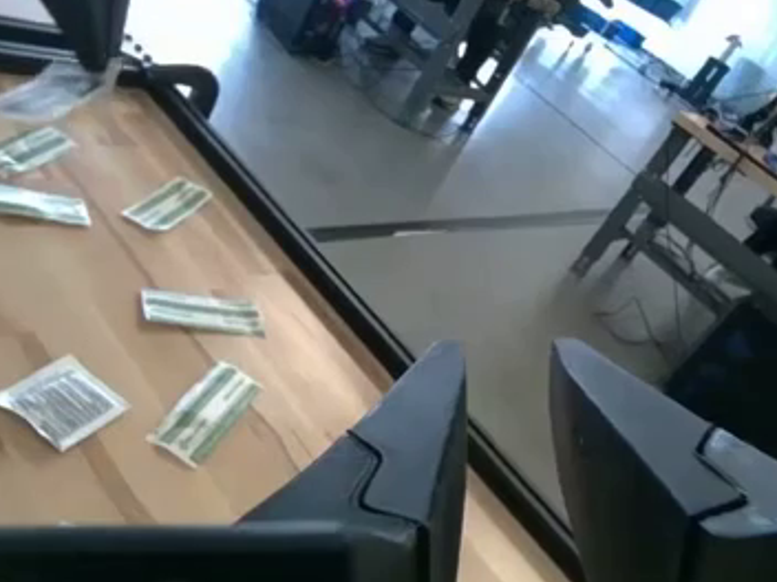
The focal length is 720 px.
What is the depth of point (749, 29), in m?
4.25
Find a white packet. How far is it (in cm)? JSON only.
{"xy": [58, 400], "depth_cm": 39.7}
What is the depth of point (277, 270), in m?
0.60
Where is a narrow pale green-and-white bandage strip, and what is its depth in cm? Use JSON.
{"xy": [217, 402], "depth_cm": 45.6}
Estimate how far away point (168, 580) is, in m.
0.03
